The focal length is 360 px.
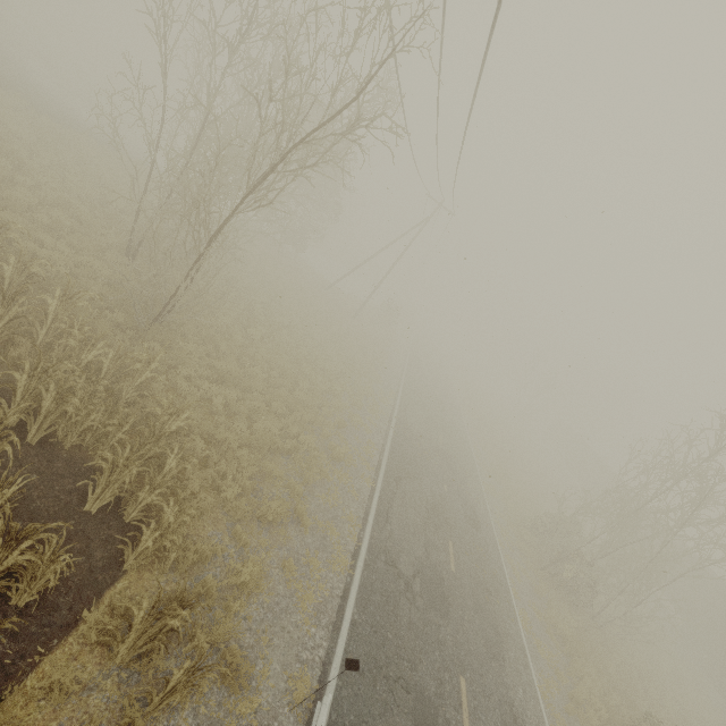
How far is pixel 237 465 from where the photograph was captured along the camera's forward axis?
9.60 meters

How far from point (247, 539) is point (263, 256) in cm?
2258

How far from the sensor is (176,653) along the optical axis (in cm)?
585

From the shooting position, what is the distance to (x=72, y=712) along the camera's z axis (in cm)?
468

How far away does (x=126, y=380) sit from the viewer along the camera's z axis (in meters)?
8.73

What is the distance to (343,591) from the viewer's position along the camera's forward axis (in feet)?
29.6

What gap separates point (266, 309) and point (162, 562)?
1448 cm

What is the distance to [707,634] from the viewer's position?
25.5 metres

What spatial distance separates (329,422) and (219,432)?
5.33 meters

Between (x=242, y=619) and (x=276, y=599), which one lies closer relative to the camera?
(x=242, y=619)

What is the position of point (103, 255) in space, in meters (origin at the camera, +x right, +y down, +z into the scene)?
(-9.38, -3.88, 13.14)

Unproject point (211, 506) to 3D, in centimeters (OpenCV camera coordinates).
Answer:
(-346, 328, 830)

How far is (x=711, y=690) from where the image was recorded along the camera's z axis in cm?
2339

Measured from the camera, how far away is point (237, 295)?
18.2 m

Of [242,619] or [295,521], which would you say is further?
[295,521]

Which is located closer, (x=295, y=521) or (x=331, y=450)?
(x=295, y=521)

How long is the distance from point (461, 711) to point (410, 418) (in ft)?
48.2

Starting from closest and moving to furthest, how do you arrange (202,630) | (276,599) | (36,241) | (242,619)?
1. (202,630)
2. (242,619)
3. (276,599)
4. (36,241)

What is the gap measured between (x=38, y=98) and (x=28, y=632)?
2737 cm

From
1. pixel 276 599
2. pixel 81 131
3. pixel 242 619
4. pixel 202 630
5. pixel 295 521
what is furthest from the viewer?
pixel 81 131

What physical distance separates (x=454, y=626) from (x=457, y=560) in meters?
3.05
